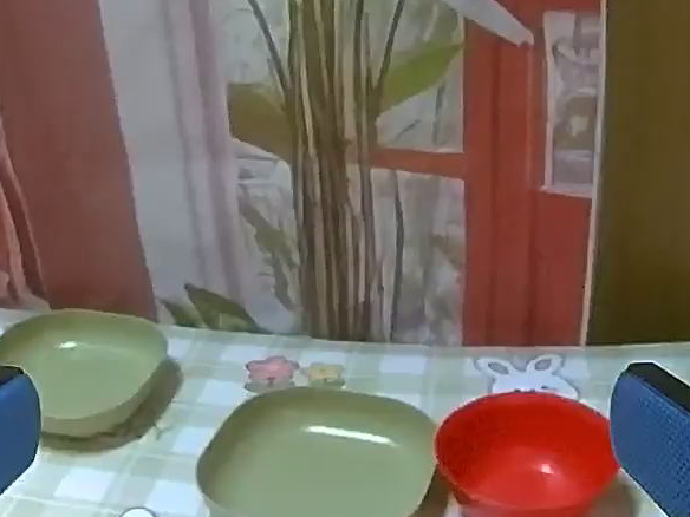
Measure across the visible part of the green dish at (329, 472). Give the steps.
True size ≈ 14.6 cm
Edges: (207, 445), (427, 491)
Apparent size = √((427 - 207)² + (491 - 445)²) = 225 px
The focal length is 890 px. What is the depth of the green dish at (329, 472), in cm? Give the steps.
Distance = focal length × true size / apparent size = 890 × 14.6 / 225 = 57.8 cm
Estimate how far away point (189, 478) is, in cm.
56.5
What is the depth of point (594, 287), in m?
0.720
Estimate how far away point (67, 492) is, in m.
0.546
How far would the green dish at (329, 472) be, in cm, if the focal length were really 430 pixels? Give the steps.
Distance = focal length × true size / apparent size = 430 × 14.6 / 225 = 27.9 cm
